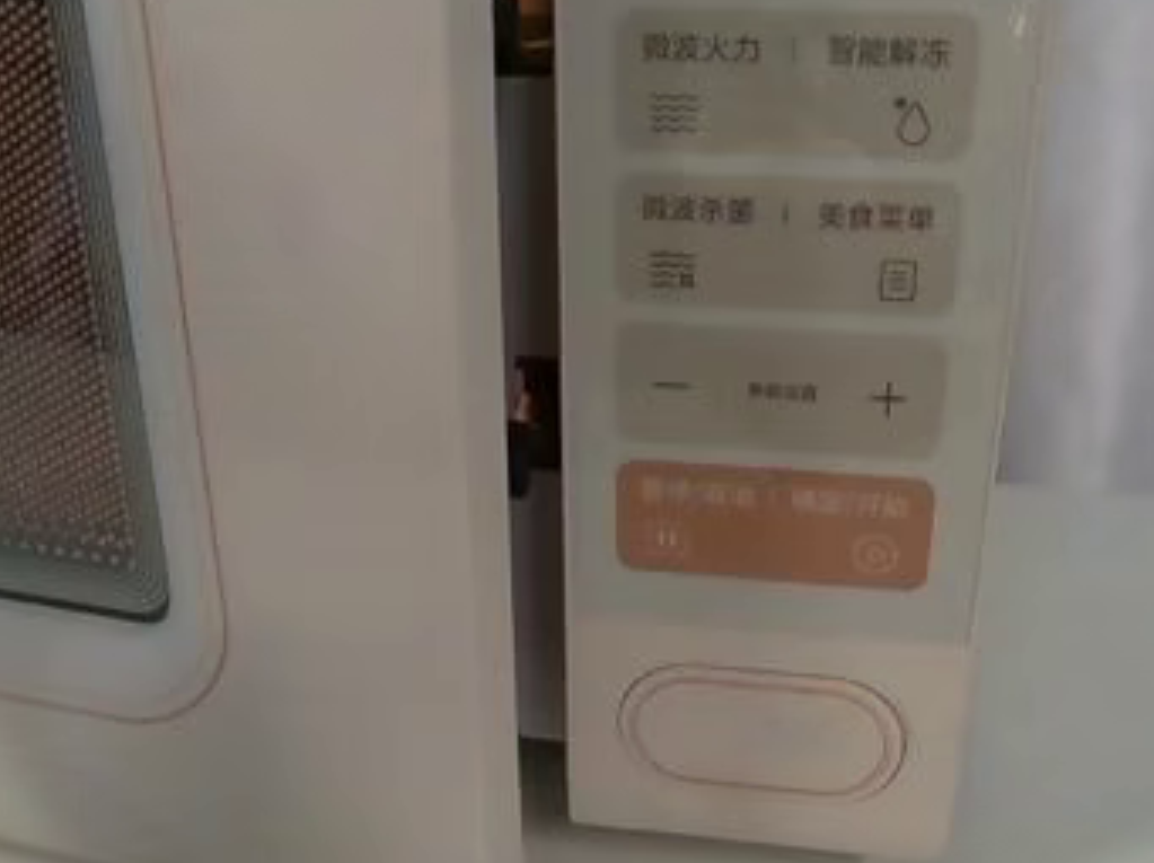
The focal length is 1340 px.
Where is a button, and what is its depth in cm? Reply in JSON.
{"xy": [763, 732], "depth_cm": 26.8}
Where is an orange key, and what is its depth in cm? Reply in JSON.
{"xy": [783, 529], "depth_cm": 24.8}
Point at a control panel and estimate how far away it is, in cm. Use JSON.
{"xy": [783, 214], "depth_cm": 22.4}
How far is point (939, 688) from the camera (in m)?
0.26
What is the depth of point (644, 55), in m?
0.22
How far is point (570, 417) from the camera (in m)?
0.25
